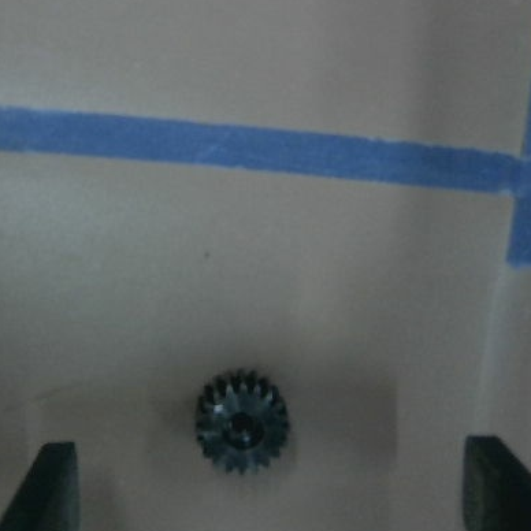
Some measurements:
sideways offset of the small black toothed bearing gear from fingertips = Left 0.6cm
the small black toothed bearing gear vertical alignment error from the tool axis, hand camera = Up 1.2cm
